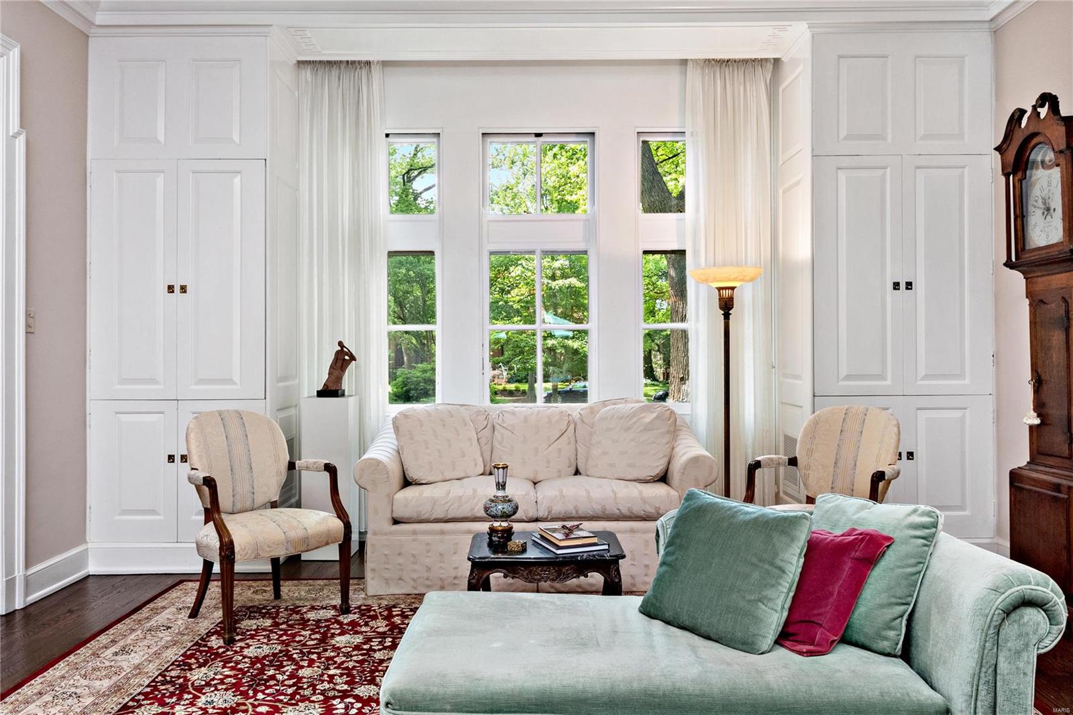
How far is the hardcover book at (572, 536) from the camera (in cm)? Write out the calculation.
Edges: (538, 533), (598, 539)
Real span: about 25.1 cm
Span in pixels = sqrt((598 - 538)^2 + (539 - 533)^2) = 60 px
Focal length: about 830 px
Depth = focal length * real span / span in pixels = 830 * 25.1 / 60 = 347.2 cm
